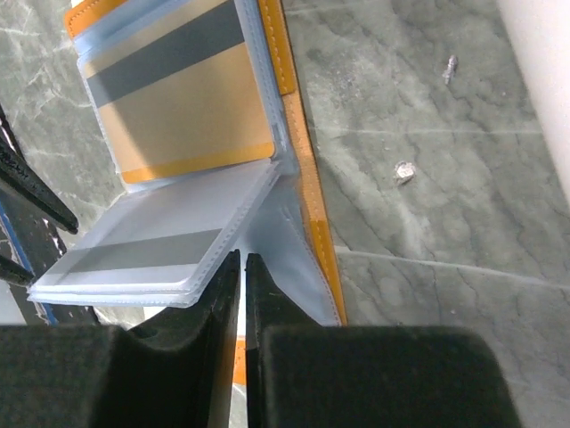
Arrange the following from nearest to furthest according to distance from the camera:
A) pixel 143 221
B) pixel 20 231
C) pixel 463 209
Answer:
pixel 463 209
pixel 143 221
pixel 20 231

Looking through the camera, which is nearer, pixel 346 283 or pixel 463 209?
pixel 463 209

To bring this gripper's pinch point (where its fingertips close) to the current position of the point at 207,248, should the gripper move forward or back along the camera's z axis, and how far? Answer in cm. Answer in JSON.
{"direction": "back", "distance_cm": 4.8}

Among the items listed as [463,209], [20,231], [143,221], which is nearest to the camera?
[463,209]

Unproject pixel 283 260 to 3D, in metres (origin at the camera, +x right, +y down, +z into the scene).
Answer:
(-0.001, 0.017, 0.142)

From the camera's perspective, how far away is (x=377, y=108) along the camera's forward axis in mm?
114

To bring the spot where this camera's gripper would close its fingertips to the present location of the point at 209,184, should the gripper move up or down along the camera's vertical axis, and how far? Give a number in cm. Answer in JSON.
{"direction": "up", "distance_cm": 2.8}

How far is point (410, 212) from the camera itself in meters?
0.119

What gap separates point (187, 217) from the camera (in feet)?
0.396

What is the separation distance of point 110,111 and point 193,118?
47mm

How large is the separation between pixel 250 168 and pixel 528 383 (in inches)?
4.15

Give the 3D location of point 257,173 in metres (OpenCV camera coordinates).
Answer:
(-0.009, -0.013, 0.122)

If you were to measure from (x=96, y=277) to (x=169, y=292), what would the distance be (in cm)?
3.7

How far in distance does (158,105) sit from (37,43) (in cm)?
10.7

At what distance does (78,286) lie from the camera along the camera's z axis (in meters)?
0.116

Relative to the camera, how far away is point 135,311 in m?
0.224

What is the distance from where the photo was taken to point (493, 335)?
0.387ft

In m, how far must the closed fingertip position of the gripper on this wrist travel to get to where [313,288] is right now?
0.029

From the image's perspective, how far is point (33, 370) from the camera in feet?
0.097

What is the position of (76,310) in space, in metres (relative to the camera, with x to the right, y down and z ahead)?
(-0.150, 0.069, 0.266)

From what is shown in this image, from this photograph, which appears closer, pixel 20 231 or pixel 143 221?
pixel 143 221

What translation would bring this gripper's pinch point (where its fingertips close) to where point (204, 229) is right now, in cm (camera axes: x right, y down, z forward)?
(-0.6, -1.4, -4.0)

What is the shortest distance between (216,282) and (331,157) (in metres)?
0.054

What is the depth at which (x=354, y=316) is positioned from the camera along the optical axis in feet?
0.465

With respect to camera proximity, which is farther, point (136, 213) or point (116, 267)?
point (136, 213)

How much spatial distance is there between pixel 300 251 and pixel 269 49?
0.067 m

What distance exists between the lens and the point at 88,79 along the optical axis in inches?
6.23
